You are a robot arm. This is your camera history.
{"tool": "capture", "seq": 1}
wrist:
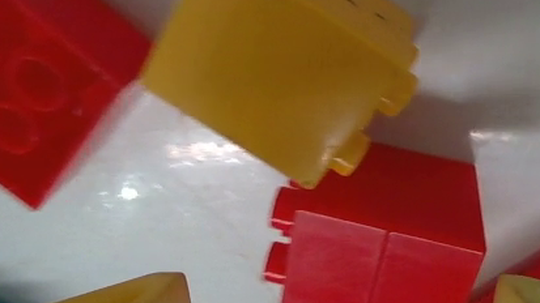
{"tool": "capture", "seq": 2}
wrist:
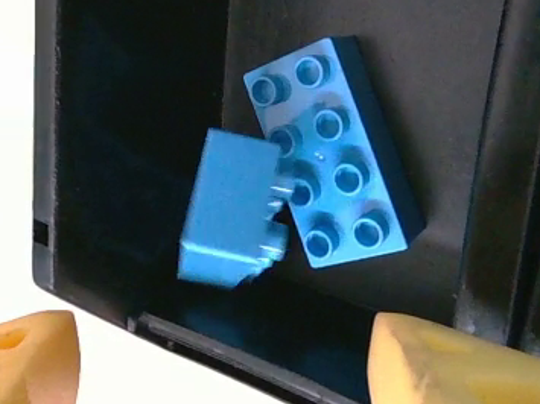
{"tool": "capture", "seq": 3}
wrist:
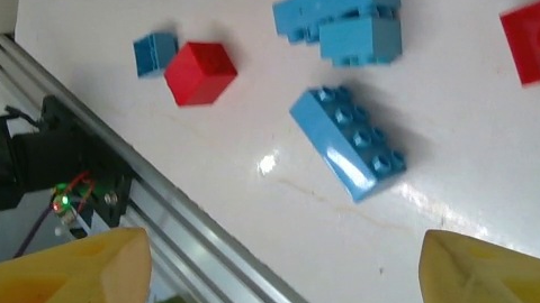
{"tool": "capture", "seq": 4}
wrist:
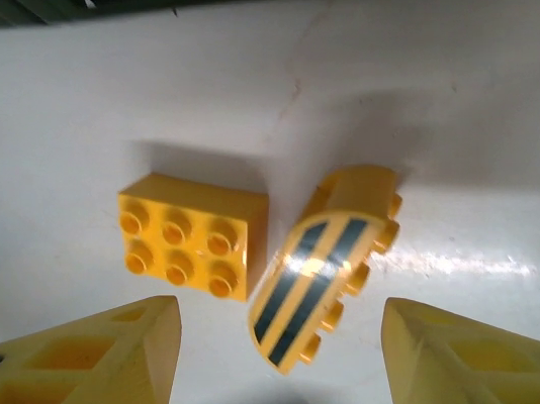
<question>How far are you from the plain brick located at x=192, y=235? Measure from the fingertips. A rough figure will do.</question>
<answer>46 mm</answer>
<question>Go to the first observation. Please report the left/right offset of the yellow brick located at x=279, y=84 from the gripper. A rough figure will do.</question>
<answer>left by 11 mm</answer>
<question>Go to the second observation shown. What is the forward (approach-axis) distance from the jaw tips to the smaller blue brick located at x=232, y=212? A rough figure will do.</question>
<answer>77 mm</answer>
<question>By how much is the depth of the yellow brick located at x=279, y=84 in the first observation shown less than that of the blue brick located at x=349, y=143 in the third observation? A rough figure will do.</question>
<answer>135 mm</answer>
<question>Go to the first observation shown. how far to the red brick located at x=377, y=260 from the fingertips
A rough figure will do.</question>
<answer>13 mm</answer>
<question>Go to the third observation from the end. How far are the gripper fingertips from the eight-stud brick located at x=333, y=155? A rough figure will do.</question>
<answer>92 mm</answer>
